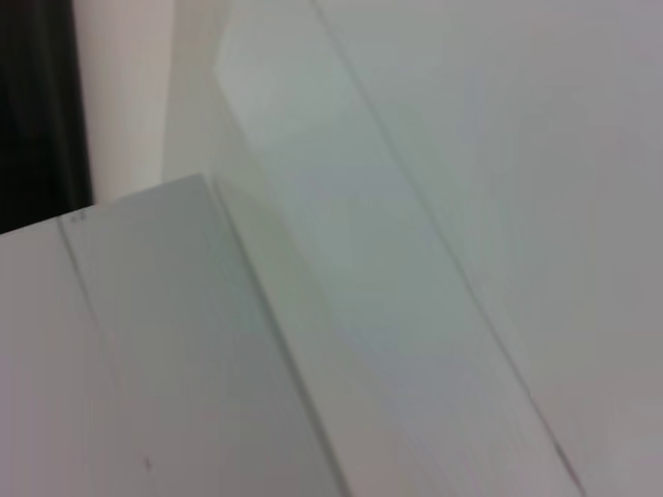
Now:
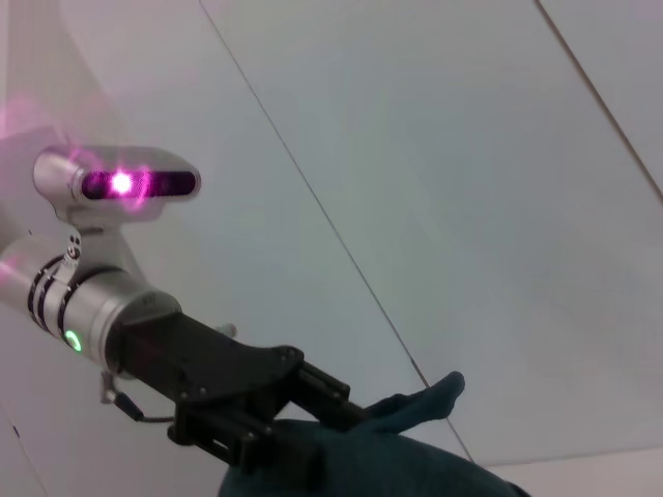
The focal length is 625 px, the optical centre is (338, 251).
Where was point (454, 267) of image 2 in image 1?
[617, 353]
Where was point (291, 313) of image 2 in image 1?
[424, 378]
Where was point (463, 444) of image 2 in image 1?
out of view
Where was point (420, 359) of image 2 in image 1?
[571, 449]
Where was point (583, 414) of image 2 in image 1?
out of view
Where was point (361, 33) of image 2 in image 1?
[514, 96]
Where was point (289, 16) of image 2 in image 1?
[436, 78]
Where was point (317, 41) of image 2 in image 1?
[465, 104]
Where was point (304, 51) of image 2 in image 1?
[450, 113]
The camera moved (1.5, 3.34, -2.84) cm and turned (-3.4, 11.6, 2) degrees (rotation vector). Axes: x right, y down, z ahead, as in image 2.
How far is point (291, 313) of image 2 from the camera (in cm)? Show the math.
Match in image 1: (424, 378)
Lens distortion: small
Corrected for the turn = (424, 378) rotated by (3.4, -11.6, -2) degrees = (300, 338)
Parallax in y = 338 - 313 = 25 px
Pixels from centre = 338 - 251 = 87 px
Depth = (focal length · move down - pixels from centre · move ahead) / parallax = (625 · 3.34 - 87 · (-2.84)) / 25 = (2087.5 - (-247.08)) / 25 = 2334.58 / 25 = 93.4 cm
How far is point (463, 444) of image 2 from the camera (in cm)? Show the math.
Match in image 1: out of view, so can't triangulate
Depth by eye ≈ 74.2 cm
